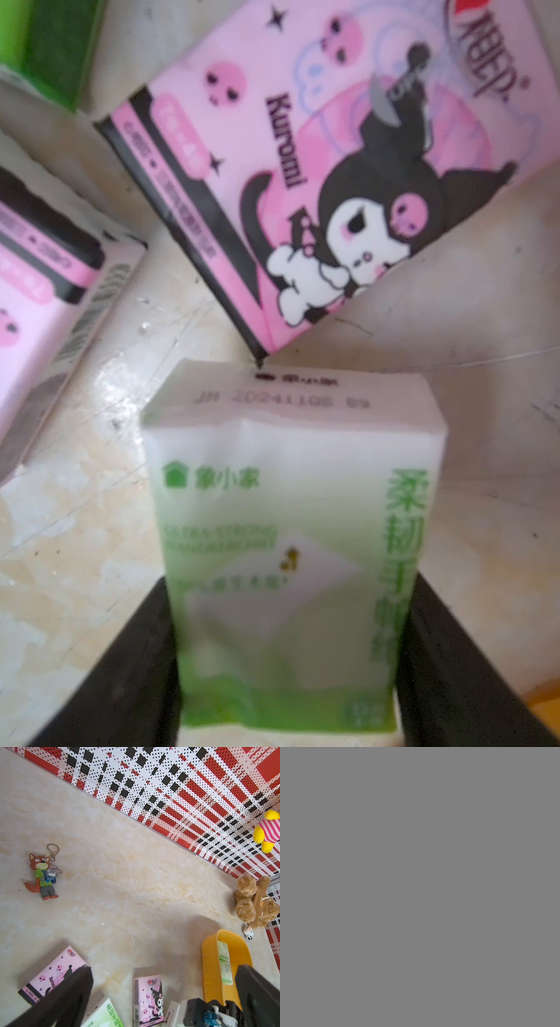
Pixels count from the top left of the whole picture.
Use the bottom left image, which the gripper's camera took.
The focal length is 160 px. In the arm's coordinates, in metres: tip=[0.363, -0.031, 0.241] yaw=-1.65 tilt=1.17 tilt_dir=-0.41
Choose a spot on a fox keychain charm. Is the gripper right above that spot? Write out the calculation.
Fox keychain charm: at (44, 873)
Going straight down, the gripper lands at: (76, 988)
Gap right in the image ≈ -0.099 m
Gap up in the image ≈ 0.155 m
Image right, in the arm's axes = (cos(yaw), sin(yaw)) = (cos(-1.65), sin(-1.65)) = (-0.079, -0.997)
Image up, in the arm's axes = (-sin(yaw), cos(yaw)) = (0.997, -0.079)
Move = gap right × image right + gap up × image up = -0.099 × (-0.079, -0.997) + 0.155 × (0.997, -0.079) = (0.162, 0.086) m
Target = tip + move = (0.363, -0.031) + (0.162, 0.086) = (0.525, 0.055) m
Distance to move = √(0.162² + 0.086²) = 0.183 m
Lined up (within 0.02 m)? 0.183 ≥ 0.02, so no
